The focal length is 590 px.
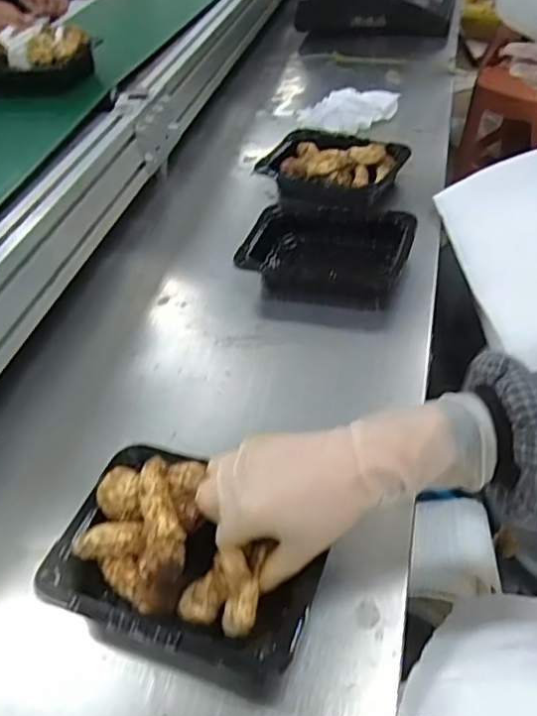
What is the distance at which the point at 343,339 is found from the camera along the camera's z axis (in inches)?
23.94

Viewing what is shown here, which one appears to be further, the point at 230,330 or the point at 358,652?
the point at 230,330

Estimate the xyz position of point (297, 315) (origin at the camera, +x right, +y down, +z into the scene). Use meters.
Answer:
(0.032, -0.047, 0.637)

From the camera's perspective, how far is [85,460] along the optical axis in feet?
2.691

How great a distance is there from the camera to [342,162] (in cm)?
77.5

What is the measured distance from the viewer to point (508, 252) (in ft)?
2.080

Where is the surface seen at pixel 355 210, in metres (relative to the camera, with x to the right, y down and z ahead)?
(0.108, -0.182, 0.706)

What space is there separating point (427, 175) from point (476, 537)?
0.504 m

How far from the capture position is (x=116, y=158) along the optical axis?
78.0 cm

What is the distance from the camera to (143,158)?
0.824 metres

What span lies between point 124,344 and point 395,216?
0.406m

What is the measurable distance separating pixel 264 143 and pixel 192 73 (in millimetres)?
342

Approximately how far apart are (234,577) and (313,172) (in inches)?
22.46

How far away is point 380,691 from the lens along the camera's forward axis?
0.371m

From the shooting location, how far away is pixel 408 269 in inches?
25.26

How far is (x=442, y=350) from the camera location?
792mm

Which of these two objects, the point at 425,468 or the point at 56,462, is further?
the point at 56,462

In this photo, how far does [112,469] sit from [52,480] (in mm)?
370

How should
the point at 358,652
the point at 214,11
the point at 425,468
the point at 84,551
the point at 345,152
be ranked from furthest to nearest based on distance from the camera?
the point at 214,11
the point at 345,152
the point at 84,551
the point at 358,652
the point at 425,468

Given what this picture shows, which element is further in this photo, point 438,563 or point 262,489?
point 438,563

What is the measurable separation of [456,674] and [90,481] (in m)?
0.567

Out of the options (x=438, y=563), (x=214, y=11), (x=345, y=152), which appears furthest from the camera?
(x=214, y=11)

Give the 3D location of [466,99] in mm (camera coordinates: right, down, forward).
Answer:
(904, -1186, 2546)
